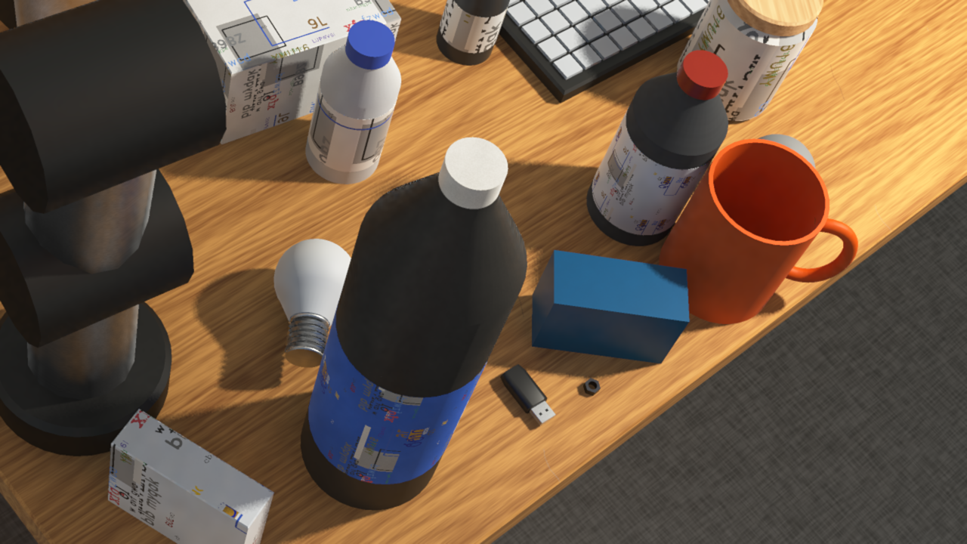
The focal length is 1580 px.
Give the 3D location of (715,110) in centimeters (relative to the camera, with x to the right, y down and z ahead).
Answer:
(15.0, -10.4, 102.5)

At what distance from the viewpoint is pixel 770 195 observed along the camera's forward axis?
1099mm

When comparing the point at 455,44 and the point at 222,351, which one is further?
the point at 455,44

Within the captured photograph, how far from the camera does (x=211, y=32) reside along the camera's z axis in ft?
3.400

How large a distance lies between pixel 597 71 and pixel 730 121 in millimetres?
111

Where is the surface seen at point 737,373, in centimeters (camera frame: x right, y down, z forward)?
(35.5, 14.2, 221.2)

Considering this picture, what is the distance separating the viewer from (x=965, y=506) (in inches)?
85.90

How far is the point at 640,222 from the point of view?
1097 millimetres

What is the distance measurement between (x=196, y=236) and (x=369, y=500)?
22.0 cm

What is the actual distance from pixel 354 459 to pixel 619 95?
0.405 meters

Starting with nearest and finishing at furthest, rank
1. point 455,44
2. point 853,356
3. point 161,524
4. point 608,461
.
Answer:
point 161,524 → point 455,44 → point 608,461 → point 853,356

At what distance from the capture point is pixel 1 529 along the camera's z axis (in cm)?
186.8

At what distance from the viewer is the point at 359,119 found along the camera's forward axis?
1.032m

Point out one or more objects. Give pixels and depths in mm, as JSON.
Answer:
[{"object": "nut", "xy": [593, 383], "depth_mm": 1053}, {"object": "mug", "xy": [764, 208], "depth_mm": 1112}]

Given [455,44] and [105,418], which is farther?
[455,44]

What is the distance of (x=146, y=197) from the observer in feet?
2.552

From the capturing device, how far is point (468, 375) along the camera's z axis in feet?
2.763

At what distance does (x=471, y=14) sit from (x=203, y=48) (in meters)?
0.445
